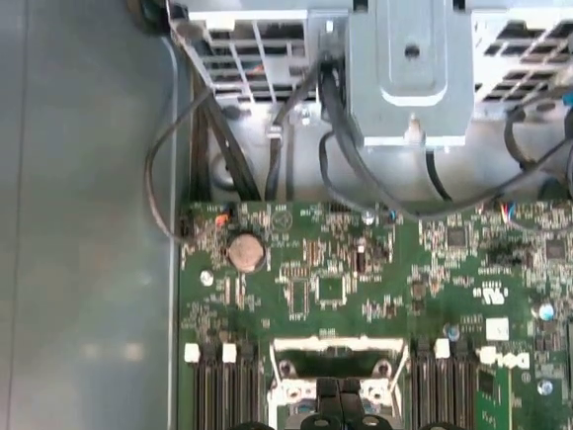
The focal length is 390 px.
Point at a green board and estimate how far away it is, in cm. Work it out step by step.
Position in the image: (468, 274)
Edge pixels: (179, 325), (566, 337)
Size in pixels = √((566 − 179)² + (337 − 325)²) = 387 px
True size ≈ 22.4 cm
Distance = focal length × true size ÷ size in pixels = 390 × 22.4 ÷ 387 = 22.6 cm
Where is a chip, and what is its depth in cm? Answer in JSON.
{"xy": [455, 237], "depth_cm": 22.9}
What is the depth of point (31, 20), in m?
0.115
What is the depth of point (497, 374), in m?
0.197
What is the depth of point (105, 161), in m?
0.156
